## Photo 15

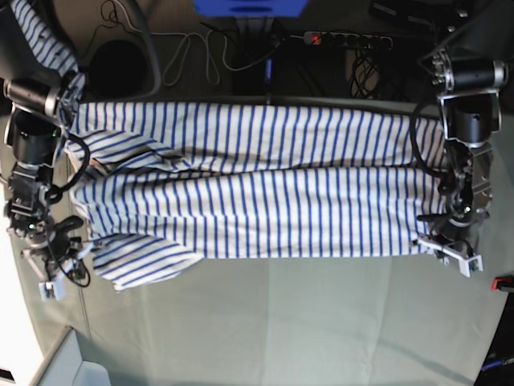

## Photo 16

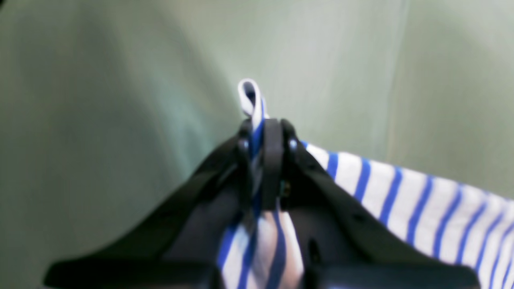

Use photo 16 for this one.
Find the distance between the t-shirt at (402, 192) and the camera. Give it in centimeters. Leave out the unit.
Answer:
14.2
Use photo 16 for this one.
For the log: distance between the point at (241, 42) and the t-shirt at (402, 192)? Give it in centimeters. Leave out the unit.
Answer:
15.7
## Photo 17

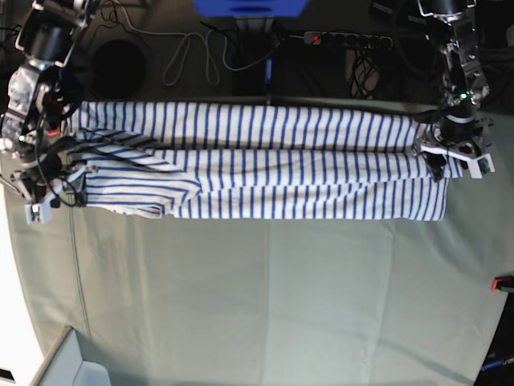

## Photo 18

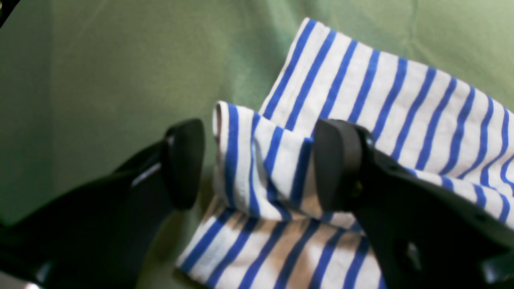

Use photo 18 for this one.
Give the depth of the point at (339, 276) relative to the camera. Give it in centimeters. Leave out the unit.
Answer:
12.7
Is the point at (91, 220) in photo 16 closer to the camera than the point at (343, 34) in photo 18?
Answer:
Yes
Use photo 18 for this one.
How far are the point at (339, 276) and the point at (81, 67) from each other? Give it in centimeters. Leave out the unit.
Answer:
22.8
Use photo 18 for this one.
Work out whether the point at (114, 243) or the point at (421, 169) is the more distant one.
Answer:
point at (421, 169)
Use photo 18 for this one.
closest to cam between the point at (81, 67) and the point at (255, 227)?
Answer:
point at (255, 227)
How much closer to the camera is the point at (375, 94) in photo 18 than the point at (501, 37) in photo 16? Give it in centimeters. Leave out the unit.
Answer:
2.5
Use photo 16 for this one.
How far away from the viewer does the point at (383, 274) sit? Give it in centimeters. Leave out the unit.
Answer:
4.0
